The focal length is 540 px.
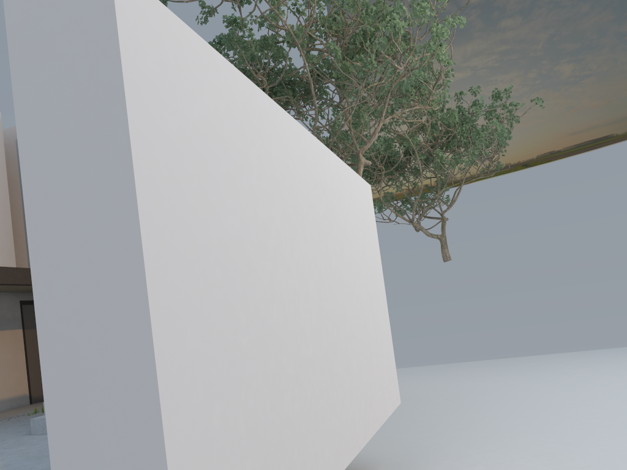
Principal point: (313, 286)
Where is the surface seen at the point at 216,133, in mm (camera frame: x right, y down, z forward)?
(-444, -701, 2476)

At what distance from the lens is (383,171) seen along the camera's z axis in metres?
13.1

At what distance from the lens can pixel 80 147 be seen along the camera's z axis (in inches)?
75.1

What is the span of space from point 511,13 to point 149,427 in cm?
1955

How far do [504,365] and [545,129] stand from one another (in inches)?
341

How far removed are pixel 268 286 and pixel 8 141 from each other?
1117 centimetres

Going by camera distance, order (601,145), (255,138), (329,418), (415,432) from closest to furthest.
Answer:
(255,138) < (329,418) < (415,432) < (601,145)

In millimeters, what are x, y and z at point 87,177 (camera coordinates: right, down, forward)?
(-792, -380, 1897)

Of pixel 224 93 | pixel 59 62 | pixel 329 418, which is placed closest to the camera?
pixel 59 62

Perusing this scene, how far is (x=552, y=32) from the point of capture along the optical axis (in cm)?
1672

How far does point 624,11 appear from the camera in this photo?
1529 centimetres

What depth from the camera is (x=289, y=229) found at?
323cm

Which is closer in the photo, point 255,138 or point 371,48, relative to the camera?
point 255,138

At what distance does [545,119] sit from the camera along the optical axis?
17.0 m

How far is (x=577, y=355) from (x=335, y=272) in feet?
34.1

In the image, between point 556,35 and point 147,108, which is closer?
point 147,108

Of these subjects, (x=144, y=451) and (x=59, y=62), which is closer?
(x=144, y=451)

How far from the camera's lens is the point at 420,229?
13.9 meters

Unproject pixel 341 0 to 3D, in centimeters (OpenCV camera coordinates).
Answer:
(39, -392, 743)

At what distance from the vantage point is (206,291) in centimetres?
219

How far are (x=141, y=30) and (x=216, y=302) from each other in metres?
1.07

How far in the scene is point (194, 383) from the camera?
2.00m

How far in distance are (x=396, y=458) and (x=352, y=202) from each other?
9.56 feet
